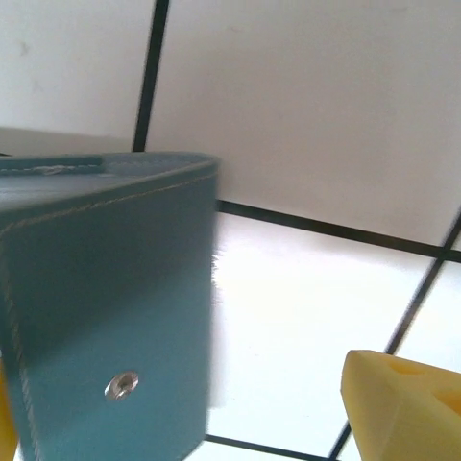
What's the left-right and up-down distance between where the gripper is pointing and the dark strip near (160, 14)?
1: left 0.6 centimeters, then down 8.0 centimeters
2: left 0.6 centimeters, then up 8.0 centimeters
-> 2: left 0.6 centimeters, then up 8.0 centimeters
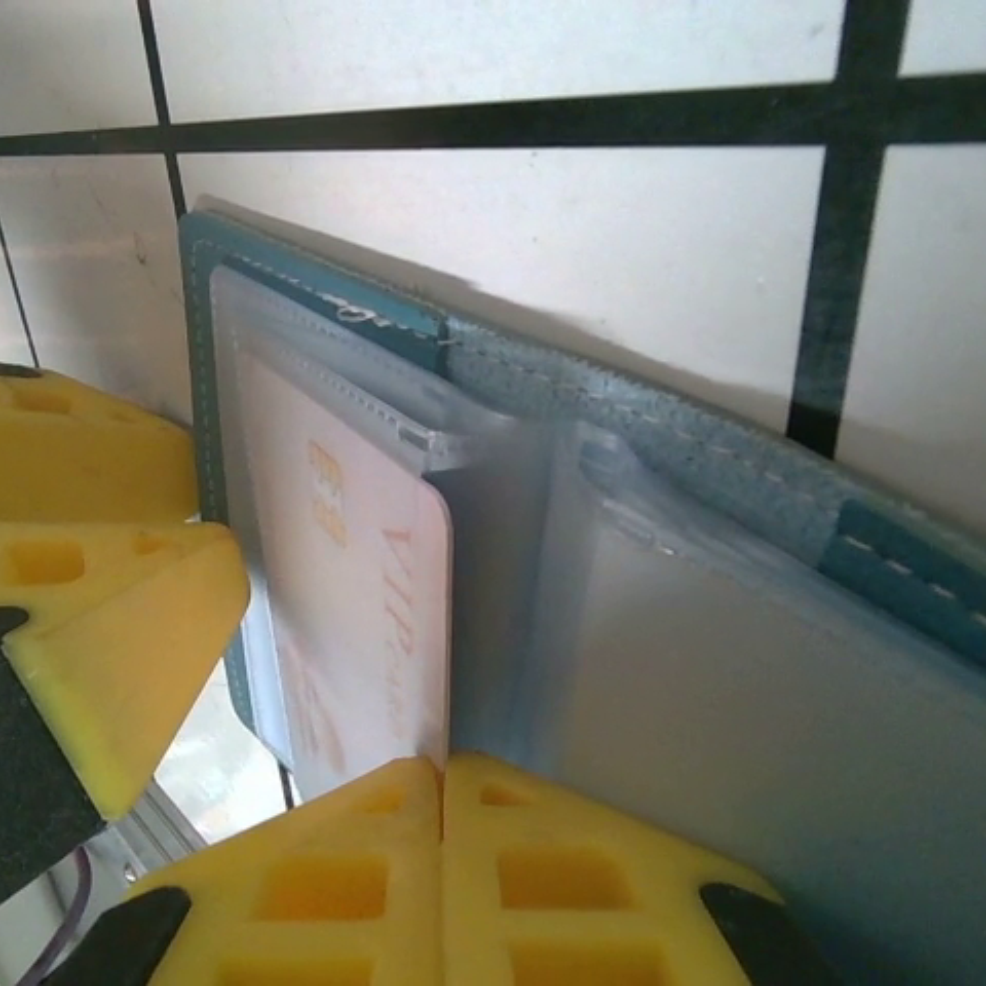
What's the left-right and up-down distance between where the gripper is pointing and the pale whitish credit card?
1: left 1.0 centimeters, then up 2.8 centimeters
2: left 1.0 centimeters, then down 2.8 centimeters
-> 1: left 1.0 centimeters, then up 2.8 centimeters
